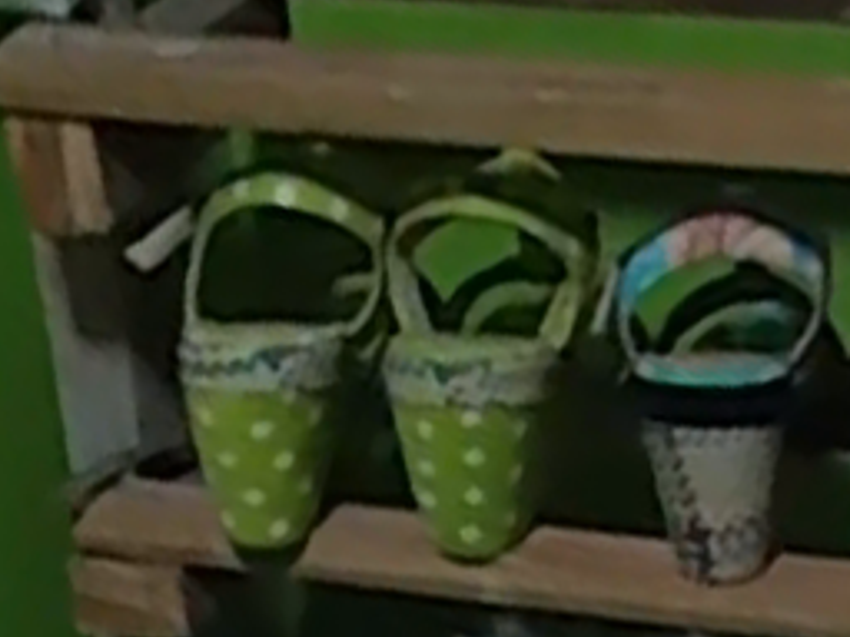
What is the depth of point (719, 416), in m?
0.781
